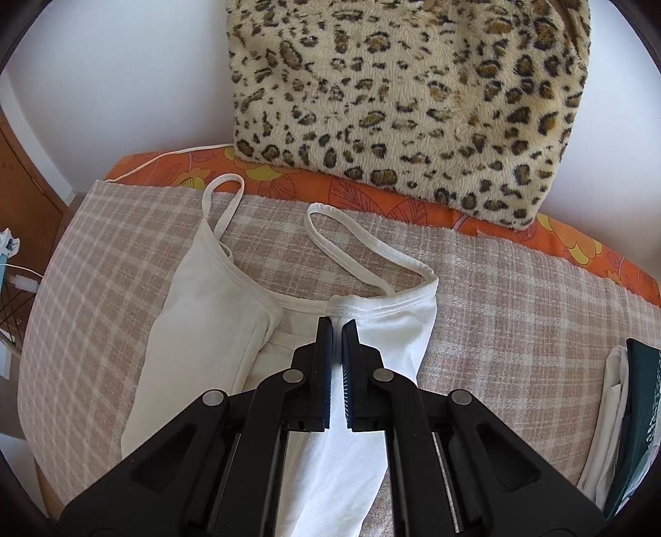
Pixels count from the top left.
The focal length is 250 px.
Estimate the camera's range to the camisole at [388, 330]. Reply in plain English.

In camera coordinates, the camisole at [388, 330] has a depth of 6.6 inches.

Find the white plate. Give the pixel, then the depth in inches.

I can't spot any white plate.

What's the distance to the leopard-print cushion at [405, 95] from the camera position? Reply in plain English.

Measured from the camera, the leopard-print cushion at [405, 95] is 7.3 inches away.

